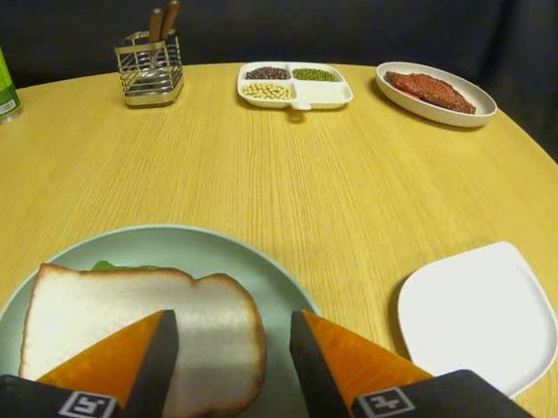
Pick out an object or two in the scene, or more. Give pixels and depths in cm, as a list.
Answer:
- wooden table (287, 171): 31.0 cm
- pale green plate (278, 289): 19.8 cm
- divided dish (295, 85): 40.7 cm

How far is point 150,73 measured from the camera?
1.196 ft

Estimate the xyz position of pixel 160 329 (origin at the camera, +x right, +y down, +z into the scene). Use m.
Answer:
(-0.051, 0.063, 0.130)

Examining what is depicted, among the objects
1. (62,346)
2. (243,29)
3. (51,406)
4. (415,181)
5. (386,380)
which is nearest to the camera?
(51,406)

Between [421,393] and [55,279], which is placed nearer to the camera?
[421,393]

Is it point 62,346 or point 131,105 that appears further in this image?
point 131,105

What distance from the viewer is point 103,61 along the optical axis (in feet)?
1.60

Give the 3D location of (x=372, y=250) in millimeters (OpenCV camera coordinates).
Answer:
(74, 37, 247)

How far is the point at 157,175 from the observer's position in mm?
293

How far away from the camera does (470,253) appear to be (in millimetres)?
240

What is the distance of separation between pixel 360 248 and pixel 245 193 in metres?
0.11

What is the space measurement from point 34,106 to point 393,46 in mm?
682

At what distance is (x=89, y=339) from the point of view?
13.7 cm

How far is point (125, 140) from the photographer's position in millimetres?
334

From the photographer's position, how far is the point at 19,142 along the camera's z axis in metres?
0.32

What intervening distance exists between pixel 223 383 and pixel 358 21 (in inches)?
25.27

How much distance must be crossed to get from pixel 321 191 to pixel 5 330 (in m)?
0.28

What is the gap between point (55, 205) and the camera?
0.25 meters
